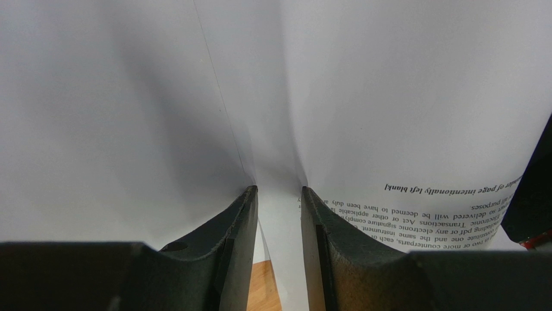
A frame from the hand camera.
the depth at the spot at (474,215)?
14.4 centimeters.
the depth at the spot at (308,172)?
15.5 centimeters.
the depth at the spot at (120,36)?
8.3 centimeters.
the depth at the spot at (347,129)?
13.4 centimeters.
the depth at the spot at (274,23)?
10.7 centimeters.
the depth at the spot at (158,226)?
12.5 centimeters.
